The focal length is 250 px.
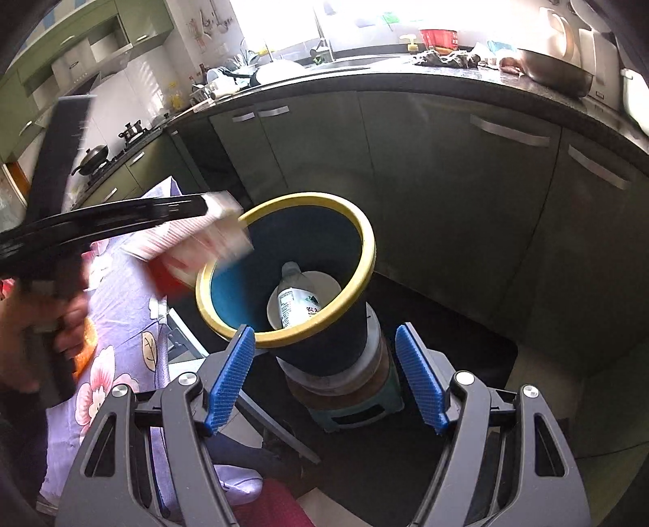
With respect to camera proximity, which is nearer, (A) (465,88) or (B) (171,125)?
(A) (465,88)

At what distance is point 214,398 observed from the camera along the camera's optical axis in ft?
0.223

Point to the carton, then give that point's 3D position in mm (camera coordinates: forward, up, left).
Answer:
(203,243), at (194, 21, 100)

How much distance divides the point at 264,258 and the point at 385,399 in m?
0.448

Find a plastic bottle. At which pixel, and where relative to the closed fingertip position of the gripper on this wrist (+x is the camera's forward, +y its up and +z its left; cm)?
(298,300), offset (22.5, -1.0, 3.4)

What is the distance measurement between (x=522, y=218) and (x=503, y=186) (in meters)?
0.081

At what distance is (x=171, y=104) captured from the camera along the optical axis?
1622mm

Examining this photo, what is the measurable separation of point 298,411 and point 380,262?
610 mm

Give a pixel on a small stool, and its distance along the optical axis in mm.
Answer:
(357, 405), 477 mm

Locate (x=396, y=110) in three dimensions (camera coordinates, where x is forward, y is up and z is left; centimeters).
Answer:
(40.6, 31.0, -14.8)

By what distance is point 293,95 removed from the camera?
21.05 inches

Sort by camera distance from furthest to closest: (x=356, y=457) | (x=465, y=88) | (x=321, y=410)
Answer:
(x=356, y=457) → (x=321, y=410) → (x=465, y=88)

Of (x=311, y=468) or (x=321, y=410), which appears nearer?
(x=321, y=410)

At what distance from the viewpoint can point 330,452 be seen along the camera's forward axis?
644 mm

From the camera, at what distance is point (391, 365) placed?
52.8 centimetres

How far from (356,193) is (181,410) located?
704 millimetres

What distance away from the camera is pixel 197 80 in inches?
52.93

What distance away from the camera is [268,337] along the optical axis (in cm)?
22.5

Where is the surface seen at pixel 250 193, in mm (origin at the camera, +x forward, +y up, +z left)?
(1214, 385, 365)

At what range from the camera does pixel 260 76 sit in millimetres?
757
